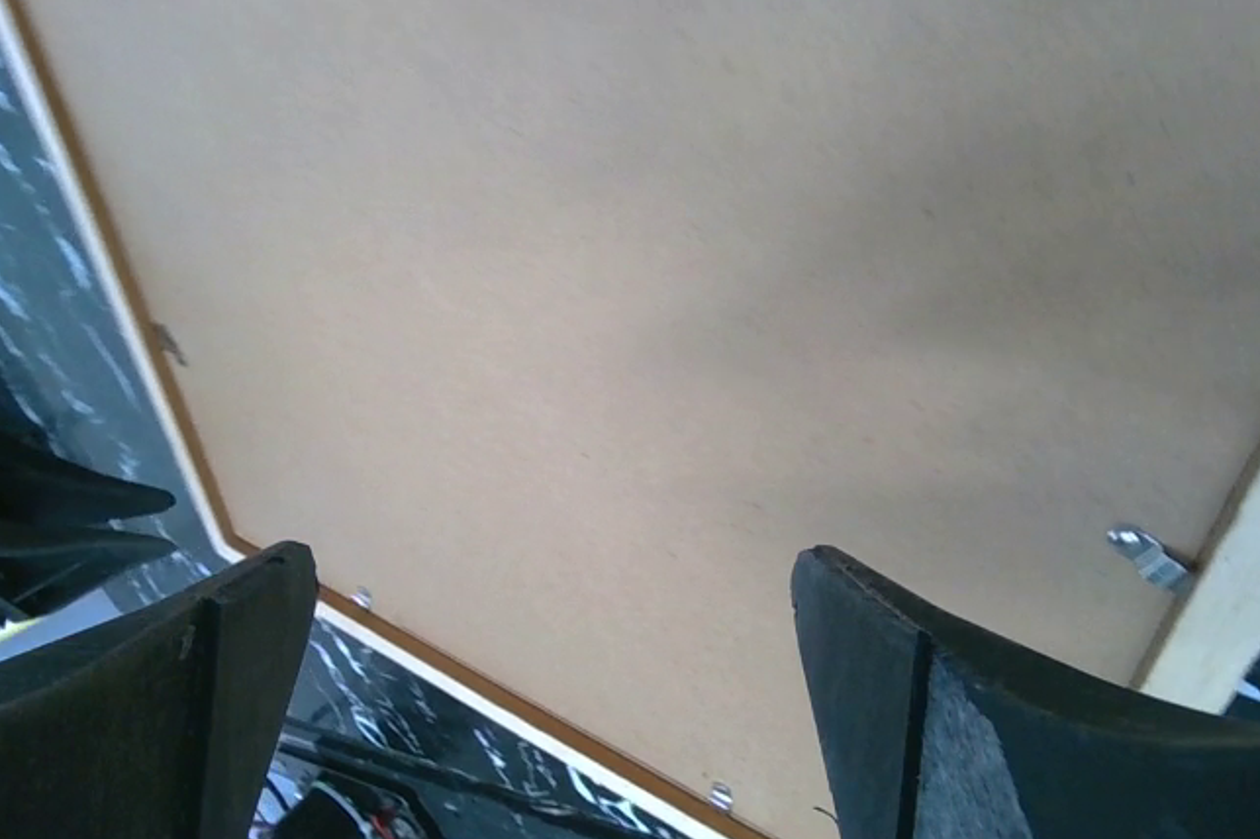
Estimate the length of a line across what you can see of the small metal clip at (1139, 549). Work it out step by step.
Actual size: about 2.0 cm
Edge pixels: (1112, 527), (1183, 586)
Size in the image = sqrt((1183 - 1112)^2 + (586 - 527)^2) = 92 px
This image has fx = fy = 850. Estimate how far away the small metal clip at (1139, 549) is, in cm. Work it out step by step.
Distance = focal length * actual size / size in the image = 850 * 2.0 / 92 = 18.5 cm
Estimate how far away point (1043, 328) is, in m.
0.179
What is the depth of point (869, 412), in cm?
21.4
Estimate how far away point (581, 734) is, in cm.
37.9
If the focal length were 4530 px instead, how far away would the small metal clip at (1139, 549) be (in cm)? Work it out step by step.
Distance = focal length * actual size / size in the image = 4530 * 2.0 / 92 = 98.5 cm
